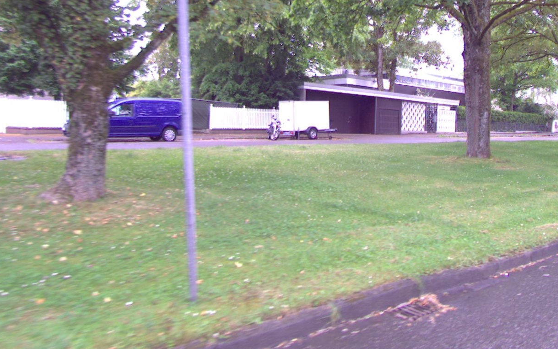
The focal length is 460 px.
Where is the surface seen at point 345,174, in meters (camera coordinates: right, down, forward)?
(1.56, -0.01, 10.63)

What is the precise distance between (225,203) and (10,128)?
18.6 m

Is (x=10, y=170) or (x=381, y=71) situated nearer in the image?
(x=10, y=170)

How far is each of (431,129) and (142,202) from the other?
37285 mm

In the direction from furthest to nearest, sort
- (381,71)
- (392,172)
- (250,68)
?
(381,71)
(250,68)
(392,172)

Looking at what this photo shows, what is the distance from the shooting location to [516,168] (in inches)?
460

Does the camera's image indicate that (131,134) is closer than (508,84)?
Yes

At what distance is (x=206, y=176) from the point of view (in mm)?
9728

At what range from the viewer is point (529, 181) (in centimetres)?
988

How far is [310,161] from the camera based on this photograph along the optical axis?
1228 centimetres

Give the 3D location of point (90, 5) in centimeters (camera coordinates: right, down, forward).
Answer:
(-260, -226, 651)

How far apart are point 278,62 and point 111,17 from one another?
25.1 meters

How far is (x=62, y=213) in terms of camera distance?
20.6 feet

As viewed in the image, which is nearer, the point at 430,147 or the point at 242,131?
the point at 430,147

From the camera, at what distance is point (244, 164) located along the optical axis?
11.3 meters

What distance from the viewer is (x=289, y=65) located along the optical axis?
32.3 meters

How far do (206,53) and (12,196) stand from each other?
75.0ft

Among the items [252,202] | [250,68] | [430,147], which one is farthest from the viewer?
[250,68]

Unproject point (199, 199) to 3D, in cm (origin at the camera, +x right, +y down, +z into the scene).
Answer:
(-124, 37, 754)

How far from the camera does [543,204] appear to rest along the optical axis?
25.5 feet

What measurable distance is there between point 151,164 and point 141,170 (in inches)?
27.4

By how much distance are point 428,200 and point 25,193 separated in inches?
256

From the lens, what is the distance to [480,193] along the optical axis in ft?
28.9
